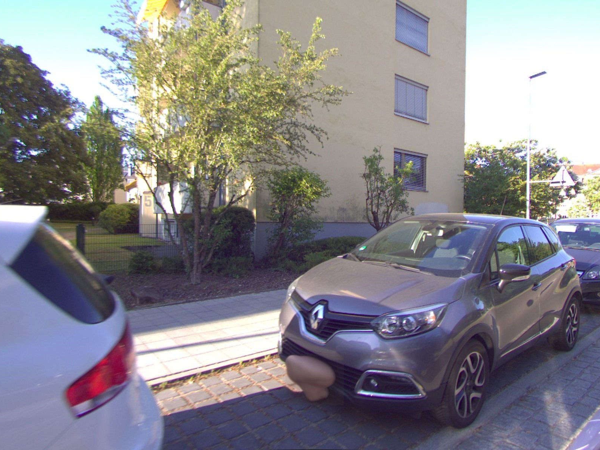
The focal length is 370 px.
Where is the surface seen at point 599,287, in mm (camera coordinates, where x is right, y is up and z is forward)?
(4851, -967, 5844)

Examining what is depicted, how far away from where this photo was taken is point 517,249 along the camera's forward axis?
3.82 m

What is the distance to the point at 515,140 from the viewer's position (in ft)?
118

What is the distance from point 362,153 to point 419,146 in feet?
11.1

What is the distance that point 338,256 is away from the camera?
3.88 m

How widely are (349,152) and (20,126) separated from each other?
105 feet

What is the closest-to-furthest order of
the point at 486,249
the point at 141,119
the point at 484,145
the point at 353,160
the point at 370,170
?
1. the point at 486,249
2. the point at 141,119
3. the point at 370,170
4. the point at 353,160
5. the point at 484,145

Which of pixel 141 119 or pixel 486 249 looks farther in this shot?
pixel 141 119

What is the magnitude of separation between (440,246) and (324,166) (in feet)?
25.2

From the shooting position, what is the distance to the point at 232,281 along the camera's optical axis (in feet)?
24.5

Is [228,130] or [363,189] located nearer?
[228,130]

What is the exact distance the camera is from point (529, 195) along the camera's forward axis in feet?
47.8

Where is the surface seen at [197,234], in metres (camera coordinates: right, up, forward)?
(-1.91, -0.18, 7.03)

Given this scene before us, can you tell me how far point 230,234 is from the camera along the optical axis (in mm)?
8567

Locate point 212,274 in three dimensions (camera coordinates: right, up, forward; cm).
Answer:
(-182, -100, 790)

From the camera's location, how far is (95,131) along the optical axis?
6331 mm

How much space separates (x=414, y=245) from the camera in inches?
188

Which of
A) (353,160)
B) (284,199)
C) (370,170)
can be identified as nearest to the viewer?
(284,199)

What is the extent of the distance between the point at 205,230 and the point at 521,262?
533 centimetres

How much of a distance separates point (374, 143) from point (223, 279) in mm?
8307

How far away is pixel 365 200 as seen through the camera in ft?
43.1

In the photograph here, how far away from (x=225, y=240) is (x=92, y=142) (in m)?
3.22

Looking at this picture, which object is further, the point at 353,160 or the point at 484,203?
the point at 484,203
